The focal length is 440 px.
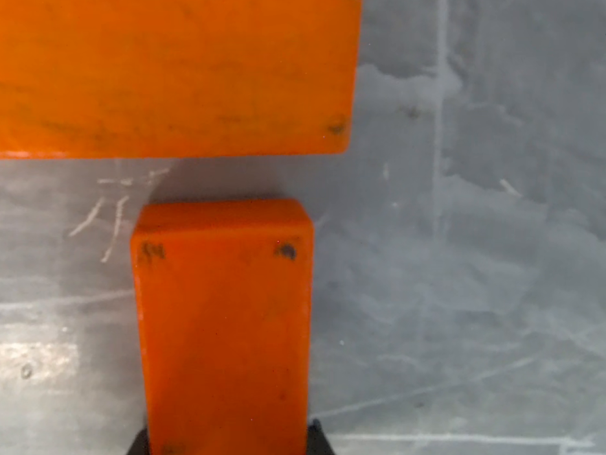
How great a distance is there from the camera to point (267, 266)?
0.231ft

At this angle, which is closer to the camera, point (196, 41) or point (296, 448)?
point (196, 41)

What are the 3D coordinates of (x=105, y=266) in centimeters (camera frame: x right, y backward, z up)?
(-3.8, -7.9, -0.7)

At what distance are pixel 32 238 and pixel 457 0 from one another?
86 millimetres

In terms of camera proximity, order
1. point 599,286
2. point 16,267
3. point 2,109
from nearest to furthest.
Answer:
point 2,109
point 16,267
point 599,286

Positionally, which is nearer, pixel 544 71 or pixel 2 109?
pixel 2 109

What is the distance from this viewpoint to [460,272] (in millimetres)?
100

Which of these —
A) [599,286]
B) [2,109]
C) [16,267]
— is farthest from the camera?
[599,286]

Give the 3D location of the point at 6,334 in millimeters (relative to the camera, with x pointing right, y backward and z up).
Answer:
(-59, -79, -20)

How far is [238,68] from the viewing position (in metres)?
0.061

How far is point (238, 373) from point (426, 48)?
0.063 m

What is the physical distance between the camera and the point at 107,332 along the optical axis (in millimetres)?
84

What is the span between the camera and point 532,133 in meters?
0.093

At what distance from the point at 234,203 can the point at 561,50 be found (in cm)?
6.6

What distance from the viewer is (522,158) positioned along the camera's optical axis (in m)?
0.094

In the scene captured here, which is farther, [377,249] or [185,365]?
[377,249]

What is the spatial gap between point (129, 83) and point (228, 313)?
37mm

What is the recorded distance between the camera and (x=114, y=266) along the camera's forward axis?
80mm

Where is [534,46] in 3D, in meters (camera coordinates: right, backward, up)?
(0.042, -0.087, 0.031)

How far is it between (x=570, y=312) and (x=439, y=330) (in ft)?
0.103

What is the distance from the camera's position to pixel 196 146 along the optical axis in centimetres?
6.3

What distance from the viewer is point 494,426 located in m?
0.118

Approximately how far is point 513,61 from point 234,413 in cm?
7.9
